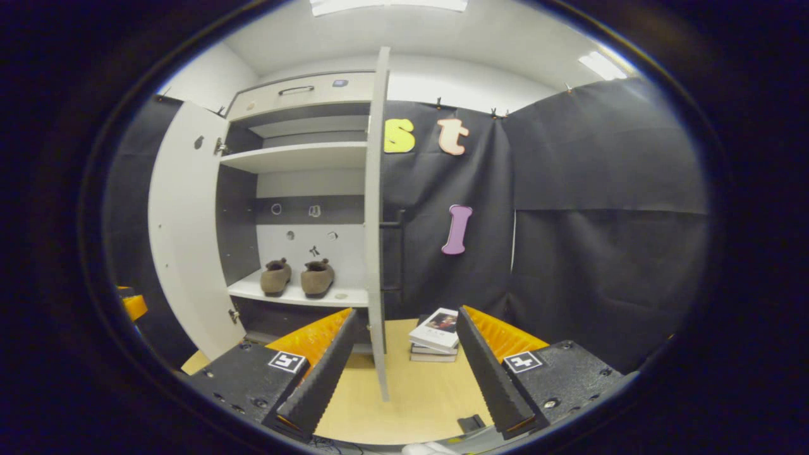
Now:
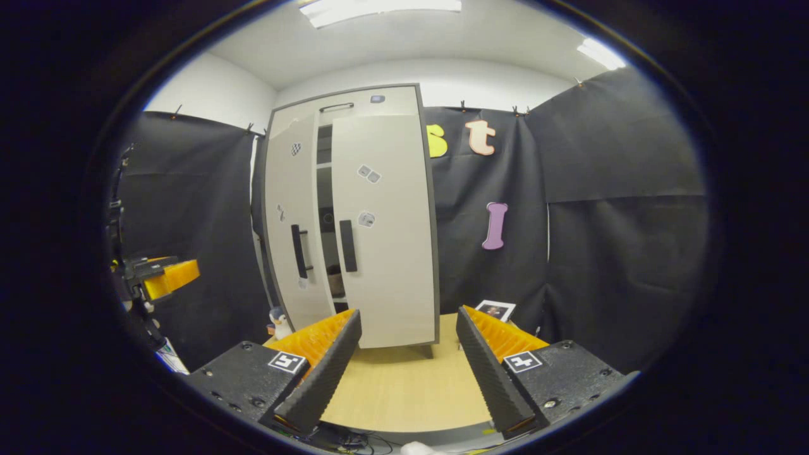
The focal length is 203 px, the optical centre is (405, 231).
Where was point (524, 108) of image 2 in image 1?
[503, 111]
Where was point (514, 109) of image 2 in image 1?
[493, 111]
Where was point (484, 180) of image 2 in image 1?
[450, 181]
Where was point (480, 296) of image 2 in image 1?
[436, 304]
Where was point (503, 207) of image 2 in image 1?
[467, 211]
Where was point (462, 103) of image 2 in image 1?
[438, 100]
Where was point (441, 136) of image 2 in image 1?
[410, 132]
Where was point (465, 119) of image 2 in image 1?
[438, 117]
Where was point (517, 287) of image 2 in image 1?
[476, 296]
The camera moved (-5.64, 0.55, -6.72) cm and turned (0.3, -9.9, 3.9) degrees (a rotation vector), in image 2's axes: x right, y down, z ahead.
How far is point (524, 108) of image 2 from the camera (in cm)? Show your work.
In image 1: (503, 111)
Lens distortion: too large to triangulate
Depth by eye ≈ 100.1 cm
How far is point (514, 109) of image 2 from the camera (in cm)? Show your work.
In image 1: (493, 111)
Lens distortion: too large to triangulate
Depth by eye ≈ 99.9 cm
